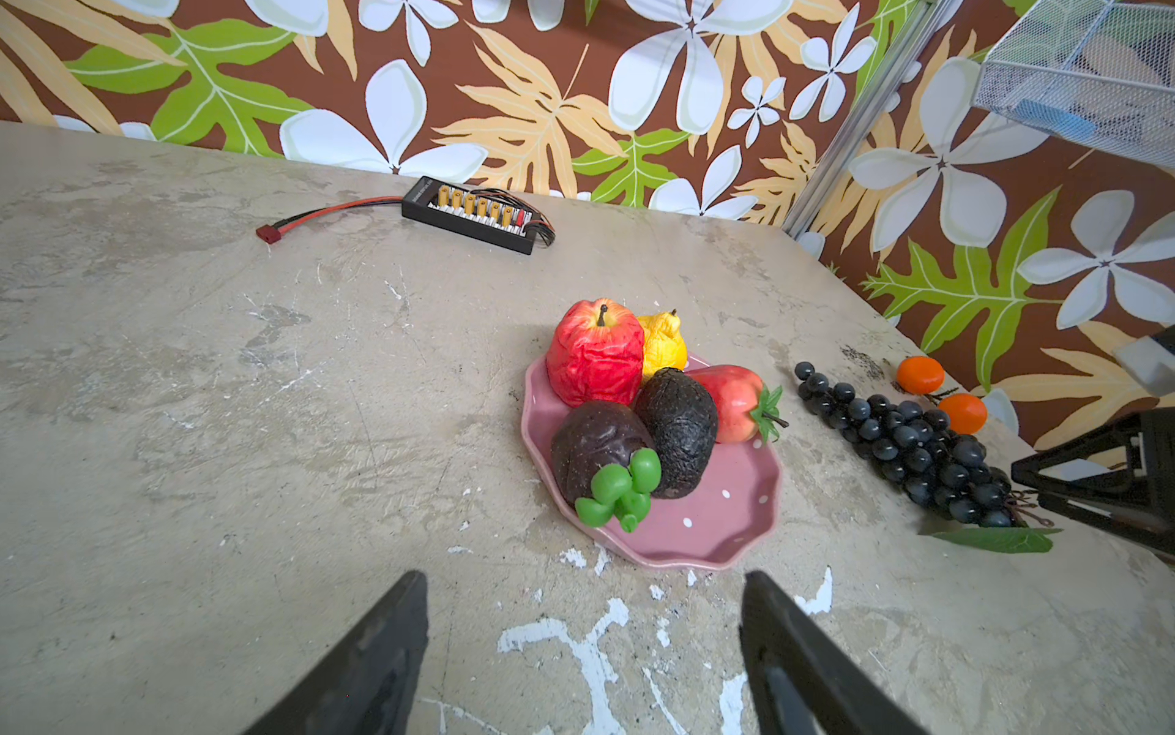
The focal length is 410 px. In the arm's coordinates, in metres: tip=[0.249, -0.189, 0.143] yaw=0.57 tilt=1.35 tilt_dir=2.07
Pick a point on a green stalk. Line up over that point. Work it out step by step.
Green stalk: pixel (612, 483)
Going straight down, the gripper lands at: (493, 729)
Gap right in the image: about 0.036 m
Gap up in the image: about 0.082 m
Image right, in the arm's axes = (cos(yaw), sin(yaw)) = (cos(0.57), sin(0.57)) = (0.842, 0.540)
Image up, in the arm's axes = (-sin(yaw), cos(yaw)) = (-0.540, 0.842)
Move = gap right * image right + gap up * image up = 0.036 * (0.842, 0.540) + 0.082 * (-0.540, 0.842) = (-0.014, 0.088) m
Target = tip + move = (0.249, -0.189) + (-0.014, 0.088) = (0.235, -0.101) m
Distance to move = sqrt((-0.014)^2 + 0.088^2) = 0.089 m
Lined up before moving (within 0.02 m)? 0.089 >= 0.02, so no
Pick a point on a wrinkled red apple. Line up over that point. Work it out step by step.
Wrinkled red apple: pixel (594, 357)
Going straight down, the gripper lands at: (493, 729)
Gap right in the image: about 0.025 m
Gap up in the image: about 0.162 m
Image right, in the arm's axes = (cos(yaw), sin(yaw)) = (cos(0.57), sin(0.57)) = (0.842, 0.540)
Image up, in the arm's axes = (-sin(yaw), cos(yaw)) = (-0.540, 0.842)
Move = gap right * image right + gap up * image up = 0.025 * (0.842, 0.540) + 0.162 * (-0.540, 0.842) = (-0.066, 0.150) m
Target = tip + move = (0.249, -0.189) + (-0.066, 0.150) = (0.183, -0.039) m
Distance to move = sqrt((-0.066)^2 + 0.150^2) = 0.164 m
Lined up before moving (within 0.02 m)? 0.164 >= 0.02, so no
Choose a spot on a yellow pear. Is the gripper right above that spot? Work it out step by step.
Yellow pear: pixel (665, 341)
Going straight down, the gripper lands at: (493, 729)
Gap right in the image: about 0.086 m
Gap up in the image: about 0.211 m
Image right, in the arm's axes = (cos(yaw), sin(yaw)) = (cos(0.57), sin(0.57)) = (0.842, 0.540)
Image up, in the arm's axes = (-sin(yaw), cos(yaw)) = (-0.540, 0.842)
Move = gap right * image right + gap up * image up = 0.086 * (0.842, 0.540) + 0.211 * (-0.540, 0.842) = (-0.042, 0.224) m
Target = tip + move = (0.249, -0.189) + (-0.042, 0.224) = (0.207, 0.035) m
Distance to move = sqrt((-0.042)^2 + 0.224^2) = 0.228 m
Lined up (within 0.02 m)? 0.228 >= 0.02, so no
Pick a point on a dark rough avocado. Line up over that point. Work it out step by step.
Dark rough avocado: pixel (677, 432)
Going straight down, the gripper lands at: (493, 729)
Gap right in the image: about 0.081 m
Gap up in the image: about 0.125 m
Image right, in the arm's axes = (cos(yaw), sin(yaw)) = (cos(0.57), sin(0.57)) = (0.842, 0.540)
Image up, in the arm's axes = (-sin(yaw), cos(yaw)) = (-0.540, 0.842)
Move = gap right * image right + gap up * image up = 0.081 * (0.842, 0.540) + 0.125 * (-0.540, 0.842) = (0.001, 0.149) m
Target = tip + move = (0.249, -0.189) + (0.001, 0.149) = (0.250, -0.040) m
Distance to move = sqrt(0.001^2 + 0.149^2) = 0.149 m
Lined up before moving (within 0.02 m)? 0.149 >= 0.02, so no
